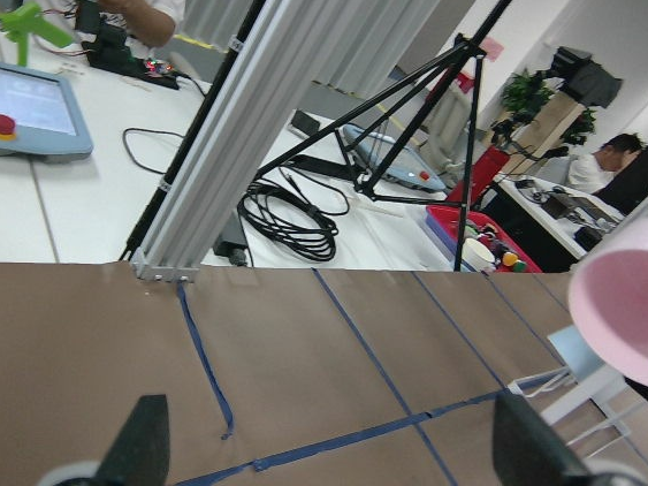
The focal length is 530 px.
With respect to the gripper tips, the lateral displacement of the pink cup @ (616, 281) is 20.1 cm right.
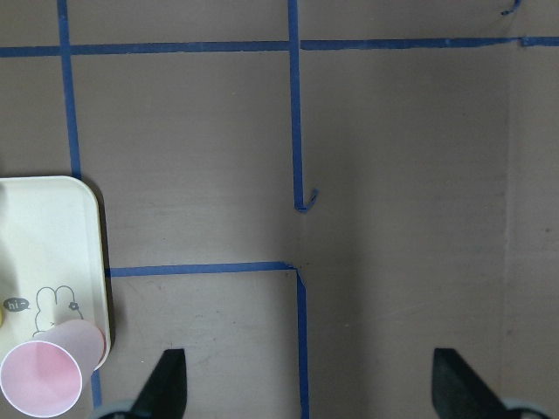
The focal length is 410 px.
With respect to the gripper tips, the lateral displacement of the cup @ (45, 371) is 26.6 cm left.
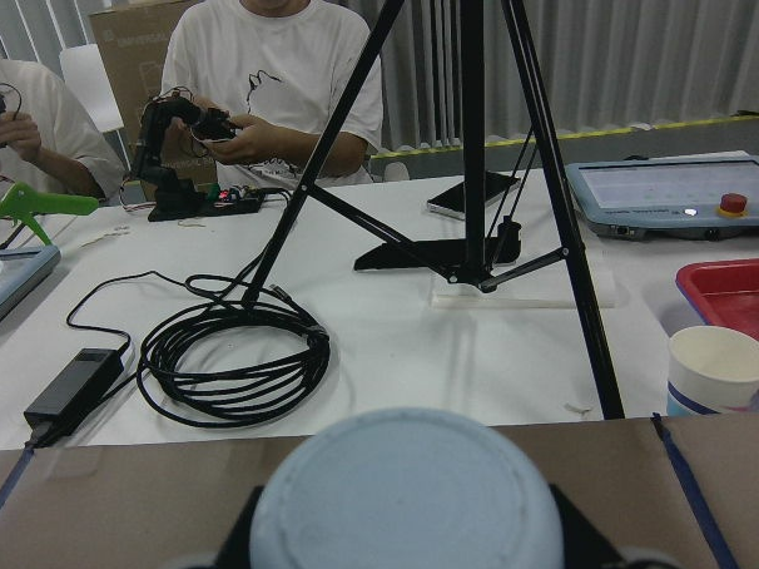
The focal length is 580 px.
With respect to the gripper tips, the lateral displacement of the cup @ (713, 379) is 25.5 cm right.
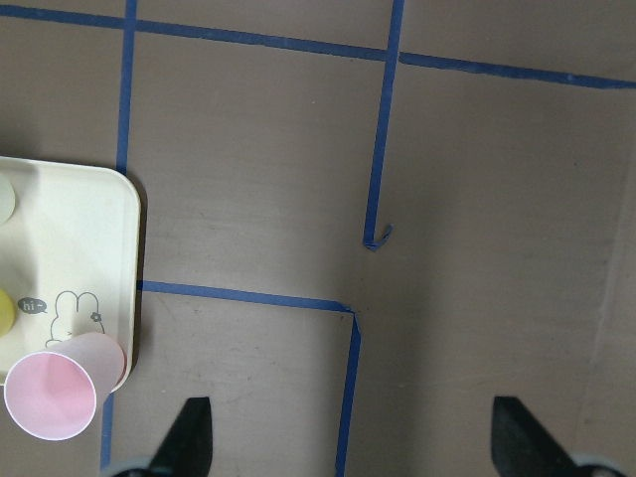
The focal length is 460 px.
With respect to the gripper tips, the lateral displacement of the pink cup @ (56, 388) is 26.3 cm left.
